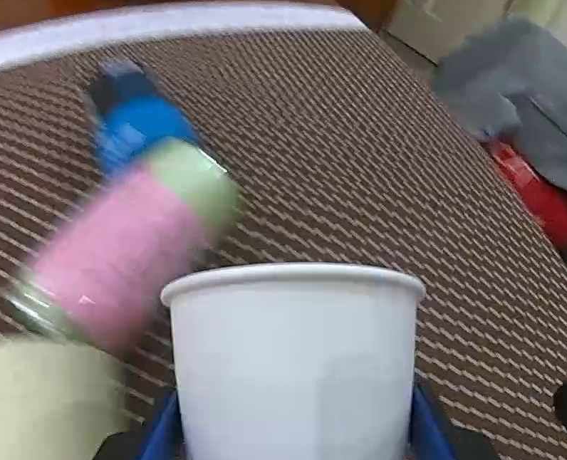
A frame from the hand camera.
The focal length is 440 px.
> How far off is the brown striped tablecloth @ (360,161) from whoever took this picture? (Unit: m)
0.375 metres
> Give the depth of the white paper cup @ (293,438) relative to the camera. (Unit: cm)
8.3 centimetres
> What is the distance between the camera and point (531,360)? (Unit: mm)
283 millimetres
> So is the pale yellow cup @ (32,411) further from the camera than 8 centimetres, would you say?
yes
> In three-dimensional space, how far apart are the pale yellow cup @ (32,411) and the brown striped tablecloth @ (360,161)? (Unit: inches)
12.4 inches
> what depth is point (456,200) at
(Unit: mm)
371 millimetres
